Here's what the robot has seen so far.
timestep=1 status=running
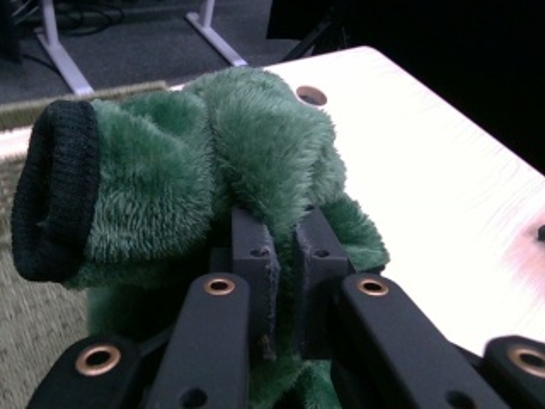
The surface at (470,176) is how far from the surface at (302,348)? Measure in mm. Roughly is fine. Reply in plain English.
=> Measured in 3D, the distance from the surface at (302,348) to the surface at (470,176) is 557 mm.
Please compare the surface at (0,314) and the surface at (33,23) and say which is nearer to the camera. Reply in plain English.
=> For the surface at (0,314) versus the surface at (33,23), closer to the camera is the surface at (0,314).
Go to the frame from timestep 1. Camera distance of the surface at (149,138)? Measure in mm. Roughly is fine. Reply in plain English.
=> The picture puts the surface at (149,138) at a depth of 100 mm.
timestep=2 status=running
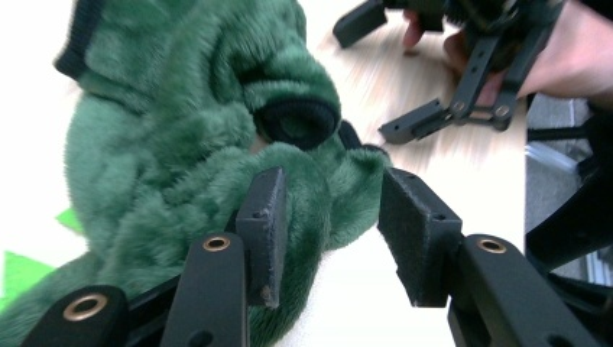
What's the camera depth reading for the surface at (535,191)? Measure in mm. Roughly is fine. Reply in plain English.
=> The estimated depth of the surface at (535,191) from the camera is 1169 mm.
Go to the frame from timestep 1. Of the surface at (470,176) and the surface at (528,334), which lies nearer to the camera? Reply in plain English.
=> Between the surface at (528,334) and the surface at (470,176), the nearer to the camera turns out to be the surface at (528,334).
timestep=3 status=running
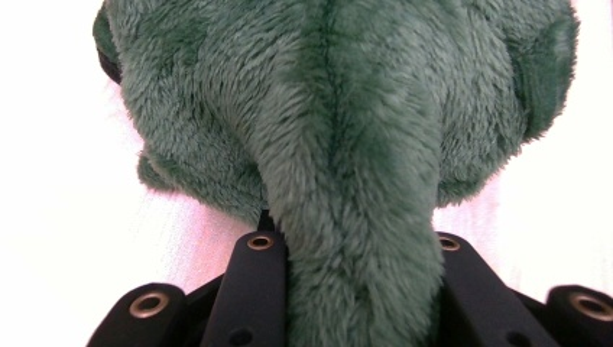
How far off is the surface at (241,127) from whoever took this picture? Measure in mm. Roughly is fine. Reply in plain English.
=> The surface at (241,127) has a depth from the camera of 81 mm.
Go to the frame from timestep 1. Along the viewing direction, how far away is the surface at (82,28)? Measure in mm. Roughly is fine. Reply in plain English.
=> Relative to the camera, the surface at (82,28) sits at a depth of 1655 mm.
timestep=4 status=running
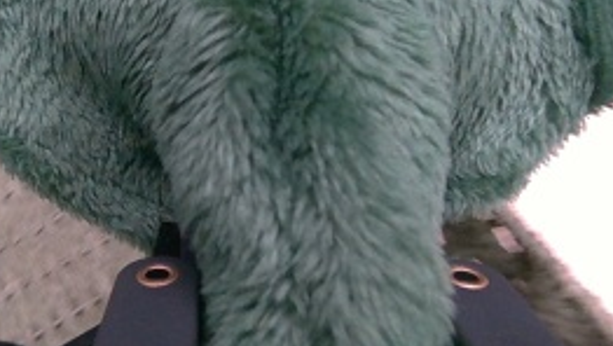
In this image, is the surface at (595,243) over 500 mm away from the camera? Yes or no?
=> no
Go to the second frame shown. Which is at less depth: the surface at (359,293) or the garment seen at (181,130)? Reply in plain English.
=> Depth-wise, of the surface at (359,293) and the garment seen at (181,130), the nearer is the garment seen at (181,130).
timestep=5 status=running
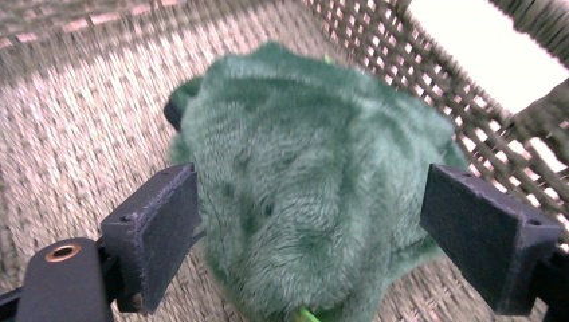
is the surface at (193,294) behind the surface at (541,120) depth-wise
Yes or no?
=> yes
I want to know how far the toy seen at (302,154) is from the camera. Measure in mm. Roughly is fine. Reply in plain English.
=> The distance between the lens and the toy seen at (302,154) is 113 mm.
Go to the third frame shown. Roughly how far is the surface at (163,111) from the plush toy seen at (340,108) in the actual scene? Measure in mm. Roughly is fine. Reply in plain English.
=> The Euclidean distance from the surface at (163,111) to the plush toy seen at (340,108) measures 48 mm.
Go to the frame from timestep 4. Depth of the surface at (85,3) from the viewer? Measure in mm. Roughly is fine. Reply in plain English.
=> The distance between the lens and the surface at (85,3) is 75 mm.
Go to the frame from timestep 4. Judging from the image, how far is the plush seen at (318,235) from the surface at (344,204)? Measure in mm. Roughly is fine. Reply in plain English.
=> The distance from the plush seen at (318,235) to the surface at (344,204) is 5 mm.
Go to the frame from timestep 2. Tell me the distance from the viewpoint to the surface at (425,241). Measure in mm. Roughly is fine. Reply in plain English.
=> The surface at (425,241) is at a depth of 74 mm.
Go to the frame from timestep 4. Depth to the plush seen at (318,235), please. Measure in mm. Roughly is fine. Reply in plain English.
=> The depth of the plush seen at (318,235) is 68 mm.
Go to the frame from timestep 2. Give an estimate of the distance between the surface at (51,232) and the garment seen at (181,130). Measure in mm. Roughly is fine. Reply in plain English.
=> Taking depth into account, the surface at (51,232) and the garment seen at (181,130) are 80 mm apart.
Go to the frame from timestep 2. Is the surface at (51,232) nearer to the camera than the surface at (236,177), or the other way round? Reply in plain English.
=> In the depth comparison of the surface at (236,177) and the surface at (51,232), the closer one is the surface at (236,177).
